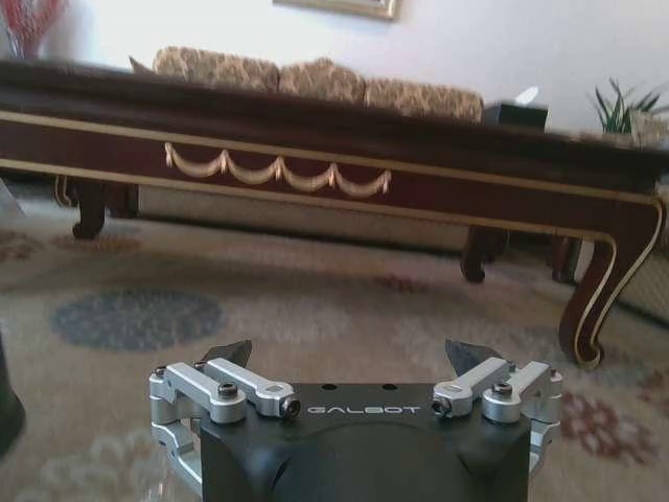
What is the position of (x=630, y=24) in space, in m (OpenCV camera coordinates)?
(2.027, -1.538, 2.737)

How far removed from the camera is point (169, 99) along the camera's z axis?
0.77 metres

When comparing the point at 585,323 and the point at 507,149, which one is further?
the point at 585,323

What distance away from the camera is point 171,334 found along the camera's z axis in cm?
86.3

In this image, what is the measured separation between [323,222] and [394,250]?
0.40m

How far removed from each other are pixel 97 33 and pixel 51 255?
6.703 ft

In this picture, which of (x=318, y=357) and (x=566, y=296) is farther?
(x=566, y=296)

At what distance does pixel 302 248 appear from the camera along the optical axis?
6.160 ft

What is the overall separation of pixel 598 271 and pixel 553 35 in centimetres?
251.9

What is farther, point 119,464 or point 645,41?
point 645,41

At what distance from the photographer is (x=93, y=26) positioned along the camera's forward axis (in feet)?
8.56

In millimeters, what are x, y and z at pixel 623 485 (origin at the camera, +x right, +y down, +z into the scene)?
(418, 331, 578)

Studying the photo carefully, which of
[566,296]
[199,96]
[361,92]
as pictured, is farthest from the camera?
[361,92]

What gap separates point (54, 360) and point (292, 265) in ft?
3.02

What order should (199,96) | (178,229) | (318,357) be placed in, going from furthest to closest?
1. (178,229)
2. (318,357)
3. (199,96)

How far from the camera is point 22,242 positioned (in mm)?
1387

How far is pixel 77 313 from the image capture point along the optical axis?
903 mm

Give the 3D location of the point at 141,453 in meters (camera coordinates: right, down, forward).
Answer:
(-0.242, 0.258, 0.524)

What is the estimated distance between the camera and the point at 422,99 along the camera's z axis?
8.150ft

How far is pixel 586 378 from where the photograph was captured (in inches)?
35.71

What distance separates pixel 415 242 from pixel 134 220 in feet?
4.54

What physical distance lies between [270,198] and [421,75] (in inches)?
91.48

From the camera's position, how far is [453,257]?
82.99 inches
